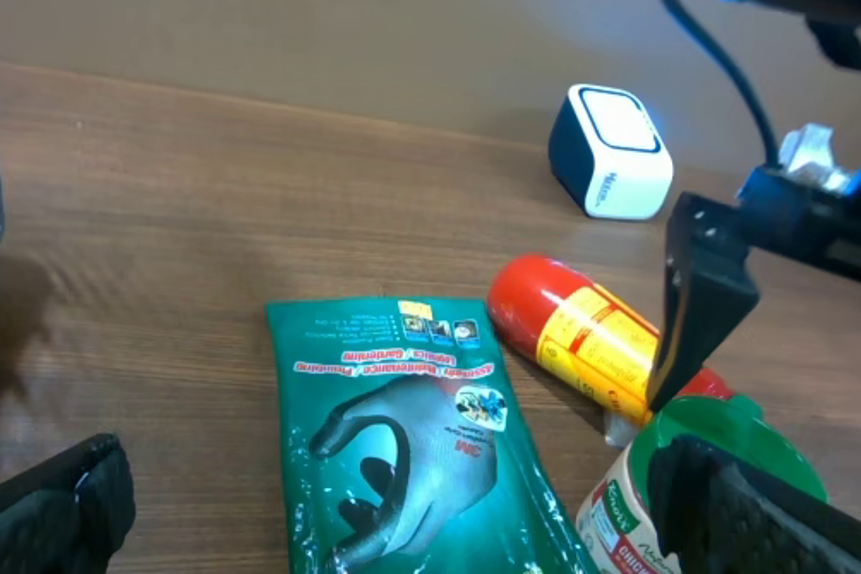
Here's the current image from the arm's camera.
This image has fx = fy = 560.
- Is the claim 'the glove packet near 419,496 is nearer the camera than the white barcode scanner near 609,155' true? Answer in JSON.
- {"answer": "yes"}
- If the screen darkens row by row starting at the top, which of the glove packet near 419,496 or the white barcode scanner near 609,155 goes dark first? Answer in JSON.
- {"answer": "the white barcode scanner"}
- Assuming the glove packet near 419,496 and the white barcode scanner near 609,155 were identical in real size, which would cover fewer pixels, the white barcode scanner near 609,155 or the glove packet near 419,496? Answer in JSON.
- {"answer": "the white barcode scanner"}
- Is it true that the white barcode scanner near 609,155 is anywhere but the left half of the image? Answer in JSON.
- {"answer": "yes"}
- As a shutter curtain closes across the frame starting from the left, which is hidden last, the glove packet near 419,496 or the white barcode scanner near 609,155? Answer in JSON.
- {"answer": "the white barcode scanner"}
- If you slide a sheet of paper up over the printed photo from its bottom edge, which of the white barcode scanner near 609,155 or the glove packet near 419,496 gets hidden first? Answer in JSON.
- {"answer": "the glove packet"}
